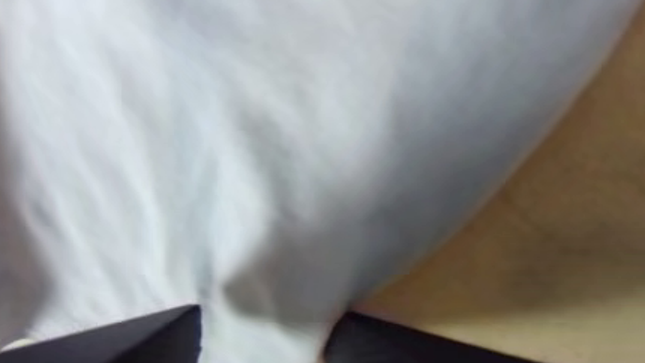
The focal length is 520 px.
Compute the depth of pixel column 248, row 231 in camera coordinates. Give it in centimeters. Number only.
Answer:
10.0
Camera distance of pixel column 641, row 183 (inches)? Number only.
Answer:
3.3
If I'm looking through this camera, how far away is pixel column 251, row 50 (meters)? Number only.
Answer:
0.087
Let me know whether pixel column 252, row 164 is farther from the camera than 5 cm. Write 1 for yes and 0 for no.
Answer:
1
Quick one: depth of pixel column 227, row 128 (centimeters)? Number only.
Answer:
9.4
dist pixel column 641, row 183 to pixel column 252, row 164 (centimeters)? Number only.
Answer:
7.4
